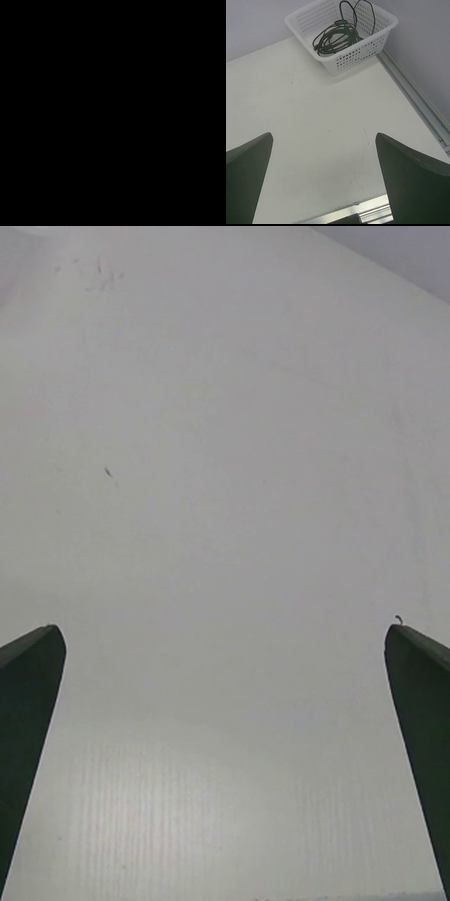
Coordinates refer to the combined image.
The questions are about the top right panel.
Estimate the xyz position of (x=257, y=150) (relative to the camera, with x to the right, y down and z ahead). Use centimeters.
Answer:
(-5.2, 2.5, 11.3)

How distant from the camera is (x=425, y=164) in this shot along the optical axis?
0.272ft

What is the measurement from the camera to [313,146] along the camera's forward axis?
46.2 centimetres

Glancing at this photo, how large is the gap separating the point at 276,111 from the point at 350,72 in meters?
0.265

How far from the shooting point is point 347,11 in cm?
73.7

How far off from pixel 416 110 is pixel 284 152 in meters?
0.359

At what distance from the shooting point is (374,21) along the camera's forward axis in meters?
0.615

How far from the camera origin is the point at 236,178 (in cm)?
8.6

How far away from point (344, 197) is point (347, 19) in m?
0.675

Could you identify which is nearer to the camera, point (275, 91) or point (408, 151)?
point (408, 151)

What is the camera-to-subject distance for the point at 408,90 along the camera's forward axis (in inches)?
20.33

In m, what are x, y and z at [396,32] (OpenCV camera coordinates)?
(0.177, -0.243, 0.571)

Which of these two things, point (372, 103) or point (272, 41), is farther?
point (272, 41)

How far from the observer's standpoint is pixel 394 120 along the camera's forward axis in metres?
0.465

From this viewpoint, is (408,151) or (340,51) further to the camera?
(340,51)

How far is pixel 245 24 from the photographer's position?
0.688 metres

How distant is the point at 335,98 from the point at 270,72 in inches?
11.85
